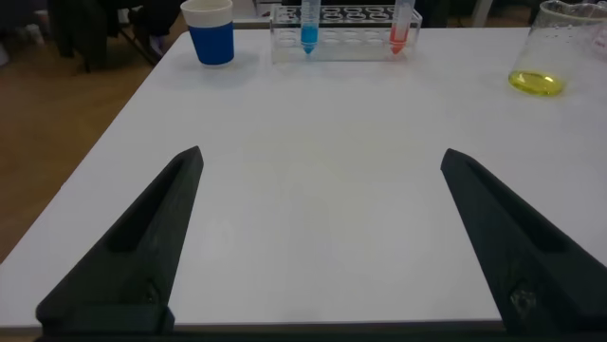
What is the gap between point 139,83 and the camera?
77.86 inches

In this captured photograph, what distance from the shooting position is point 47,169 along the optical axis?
1393mm

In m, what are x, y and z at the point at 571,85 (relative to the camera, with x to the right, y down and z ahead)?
(0.410, -0.126, 0.455)

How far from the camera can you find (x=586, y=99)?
1.401 ft

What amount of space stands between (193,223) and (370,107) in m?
0.27

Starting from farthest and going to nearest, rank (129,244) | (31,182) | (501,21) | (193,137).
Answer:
(501,21) → (31,182) → (193,137) → (129,244)

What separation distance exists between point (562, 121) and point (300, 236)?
14.92 inches

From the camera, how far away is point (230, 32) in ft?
1.58

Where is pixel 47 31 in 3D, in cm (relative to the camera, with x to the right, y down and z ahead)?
(-208.3, -114.8, 252.5)

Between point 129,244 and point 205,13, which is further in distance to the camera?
point 205,13

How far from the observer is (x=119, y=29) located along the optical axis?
2.14m

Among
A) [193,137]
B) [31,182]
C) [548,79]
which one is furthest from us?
[31,182]

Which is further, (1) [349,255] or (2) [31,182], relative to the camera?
(2) [31,182]

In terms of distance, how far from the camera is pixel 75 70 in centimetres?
212.2

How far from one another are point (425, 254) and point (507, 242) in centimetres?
17.8

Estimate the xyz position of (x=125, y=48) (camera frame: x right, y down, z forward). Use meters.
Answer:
(-1.356, -0.950, 2.390)

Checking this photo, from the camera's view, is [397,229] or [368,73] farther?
[368,73]

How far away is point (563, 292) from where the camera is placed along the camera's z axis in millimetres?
68

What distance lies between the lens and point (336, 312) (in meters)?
0.22

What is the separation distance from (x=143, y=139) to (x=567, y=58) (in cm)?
54.6

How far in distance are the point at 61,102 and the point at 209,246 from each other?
2120mm

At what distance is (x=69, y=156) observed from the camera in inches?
57.44

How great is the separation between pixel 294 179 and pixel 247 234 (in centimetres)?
7.9
